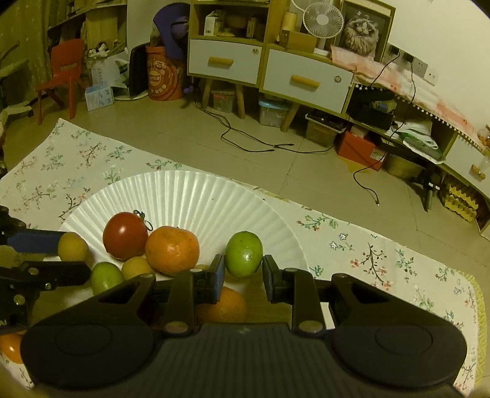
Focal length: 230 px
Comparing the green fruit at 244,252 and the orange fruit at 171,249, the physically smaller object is the green fruit.
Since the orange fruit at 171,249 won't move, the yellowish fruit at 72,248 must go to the right in the image to meet it.
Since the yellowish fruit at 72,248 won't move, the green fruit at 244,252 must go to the left in the image to meet it.
